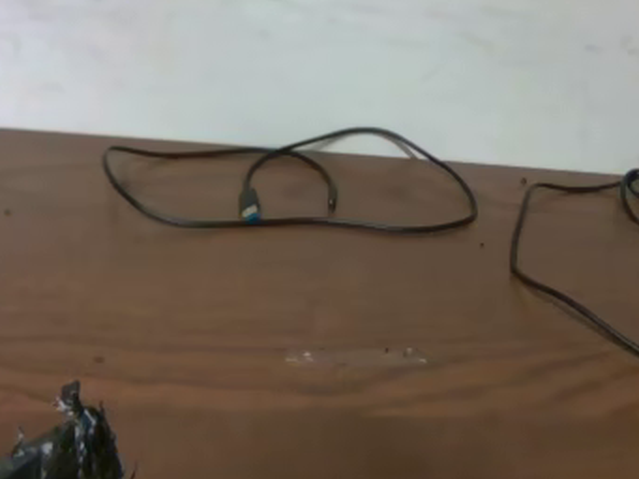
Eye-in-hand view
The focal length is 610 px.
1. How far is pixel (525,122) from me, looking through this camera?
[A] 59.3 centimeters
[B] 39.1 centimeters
A
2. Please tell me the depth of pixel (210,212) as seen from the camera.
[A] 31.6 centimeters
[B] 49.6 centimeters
B
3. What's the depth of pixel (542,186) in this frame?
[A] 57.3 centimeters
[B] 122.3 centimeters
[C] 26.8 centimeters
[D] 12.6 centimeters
A
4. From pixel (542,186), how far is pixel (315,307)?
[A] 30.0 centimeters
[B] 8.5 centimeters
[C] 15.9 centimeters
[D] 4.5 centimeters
A
